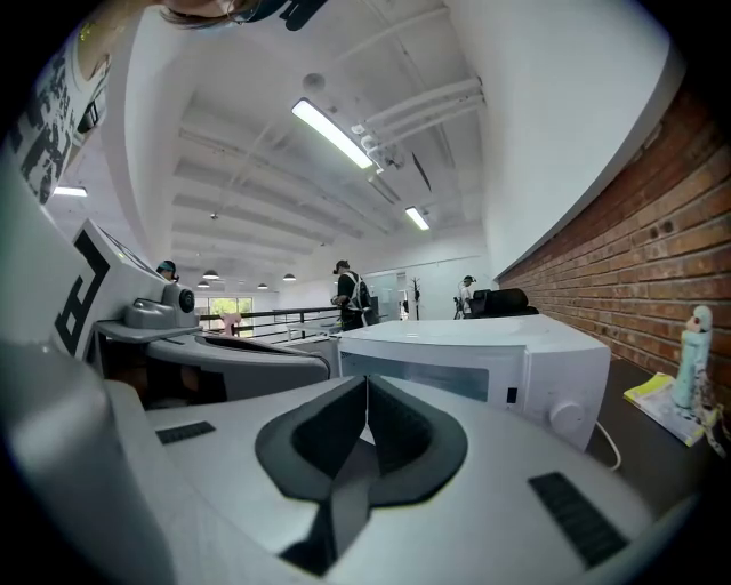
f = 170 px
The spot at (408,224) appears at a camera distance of 5.0 m.
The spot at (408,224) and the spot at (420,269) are 1.4 m apart.
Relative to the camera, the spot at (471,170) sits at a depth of 2.3 m.
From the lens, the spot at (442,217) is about 4.1 m away.
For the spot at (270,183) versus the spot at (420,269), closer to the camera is the spot at (270,183).
